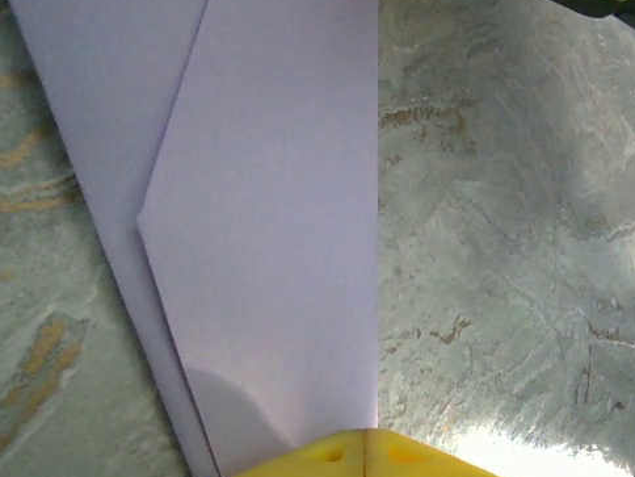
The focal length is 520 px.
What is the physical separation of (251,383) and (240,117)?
0.135 feet

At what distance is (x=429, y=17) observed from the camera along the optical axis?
11.5cm

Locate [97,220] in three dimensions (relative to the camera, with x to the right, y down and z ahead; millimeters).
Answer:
(-28, -2, 67)

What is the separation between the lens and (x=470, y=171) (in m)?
0.126

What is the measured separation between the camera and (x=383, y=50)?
10.5 centimetres

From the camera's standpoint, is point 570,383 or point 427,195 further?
point 570,383

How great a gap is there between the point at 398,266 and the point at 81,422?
0.214 ft

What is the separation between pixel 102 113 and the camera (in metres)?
0.067

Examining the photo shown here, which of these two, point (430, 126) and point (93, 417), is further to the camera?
point (430, 126)

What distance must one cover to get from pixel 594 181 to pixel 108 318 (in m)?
0.175

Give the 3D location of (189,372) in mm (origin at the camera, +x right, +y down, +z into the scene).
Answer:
(-18, 19, 74)

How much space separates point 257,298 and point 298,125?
0.030 m

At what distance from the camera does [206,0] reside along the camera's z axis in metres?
0.077

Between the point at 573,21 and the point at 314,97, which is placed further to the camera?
the point at 573,21

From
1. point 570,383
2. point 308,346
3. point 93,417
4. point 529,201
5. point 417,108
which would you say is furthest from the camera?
point 570,383

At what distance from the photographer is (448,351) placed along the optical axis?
12.0cm

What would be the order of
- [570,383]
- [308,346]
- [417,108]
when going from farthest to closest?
[570,383] → [417,108] → [308,346]

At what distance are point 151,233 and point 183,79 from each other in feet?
0.072

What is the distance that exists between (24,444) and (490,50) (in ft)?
0.424

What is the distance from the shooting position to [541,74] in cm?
15.3

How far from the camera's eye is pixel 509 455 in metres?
0.140

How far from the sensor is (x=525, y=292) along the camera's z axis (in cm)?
14.6

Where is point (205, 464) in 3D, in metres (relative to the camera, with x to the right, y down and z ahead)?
(-0.017, 0.034, 0.076)
